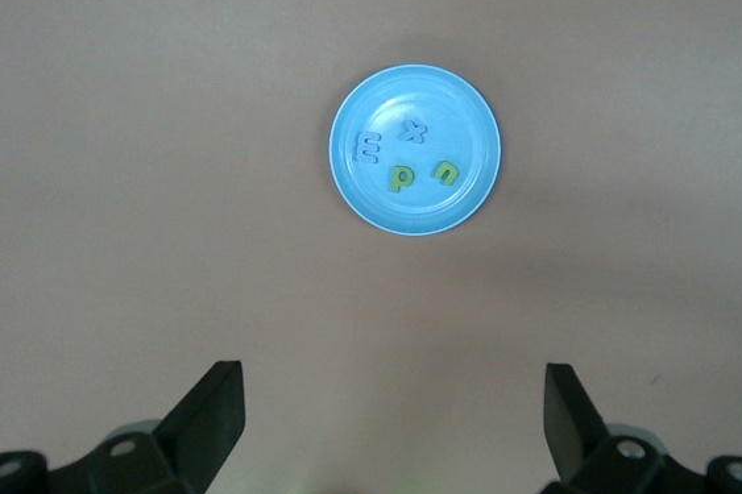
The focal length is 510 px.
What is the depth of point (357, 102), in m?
0.60
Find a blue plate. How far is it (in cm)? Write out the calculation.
Position in the image: (414, 146)
Endpoints: (330, 150), (500, 150)
Apparent size = 500 − 330 = 170 px
True size ≈ 19.9 cm
Depth = focal length × true size / apparent size = 510 × 19.9 / 170 = 59.7 cm
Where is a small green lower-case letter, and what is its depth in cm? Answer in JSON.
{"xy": [402, 174], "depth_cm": 61.8}
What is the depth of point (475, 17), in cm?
59.5
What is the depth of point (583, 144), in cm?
62.3
